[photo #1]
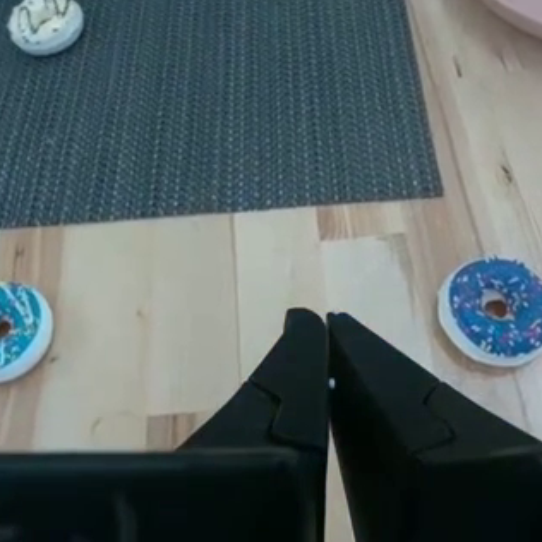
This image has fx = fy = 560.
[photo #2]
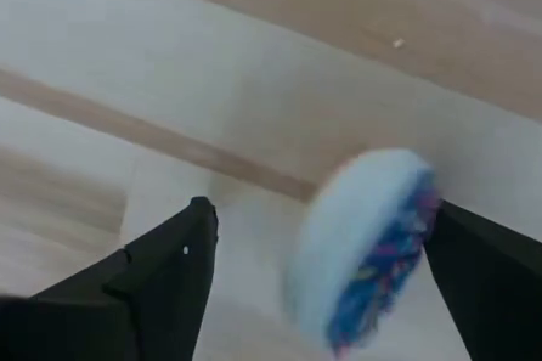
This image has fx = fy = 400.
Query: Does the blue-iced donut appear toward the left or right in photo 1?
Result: right
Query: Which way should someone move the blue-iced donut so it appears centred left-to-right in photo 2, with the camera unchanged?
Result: left
